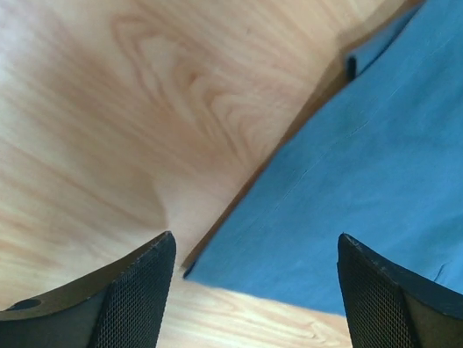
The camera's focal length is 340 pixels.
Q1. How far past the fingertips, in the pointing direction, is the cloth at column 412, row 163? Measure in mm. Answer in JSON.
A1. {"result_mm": 53}

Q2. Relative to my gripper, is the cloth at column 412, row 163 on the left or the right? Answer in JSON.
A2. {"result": "right"}

